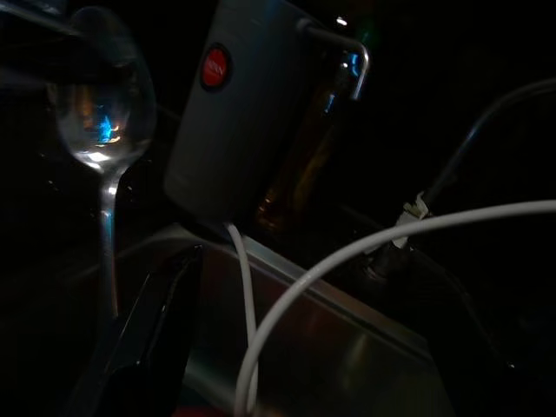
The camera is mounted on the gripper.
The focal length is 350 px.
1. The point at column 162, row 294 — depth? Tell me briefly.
The point at column 162, row 294 is at a depth of 7.7 centimetres.
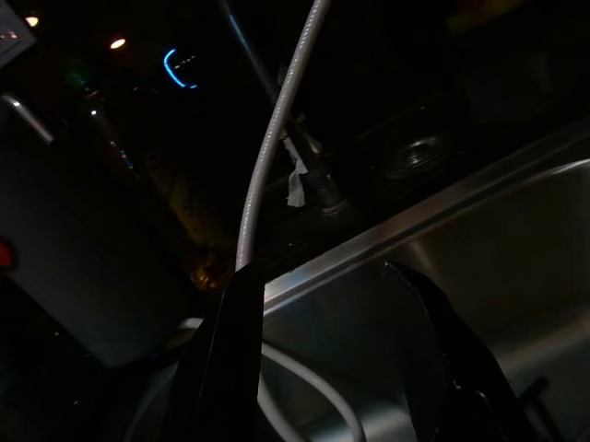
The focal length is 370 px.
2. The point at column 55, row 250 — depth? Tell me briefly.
The point at column 55, row 250 is at a depth of 30.8 centimetres.
